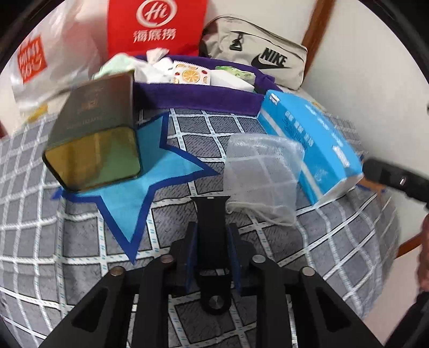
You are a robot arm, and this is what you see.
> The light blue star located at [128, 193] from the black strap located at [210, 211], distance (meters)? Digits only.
0.07
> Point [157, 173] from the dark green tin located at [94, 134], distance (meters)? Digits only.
0.07
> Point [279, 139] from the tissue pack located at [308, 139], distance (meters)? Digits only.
0.04
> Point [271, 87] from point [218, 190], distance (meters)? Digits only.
0.27
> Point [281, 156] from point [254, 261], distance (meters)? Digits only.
0.14
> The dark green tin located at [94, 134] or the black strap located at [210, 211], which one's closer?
dark green tin
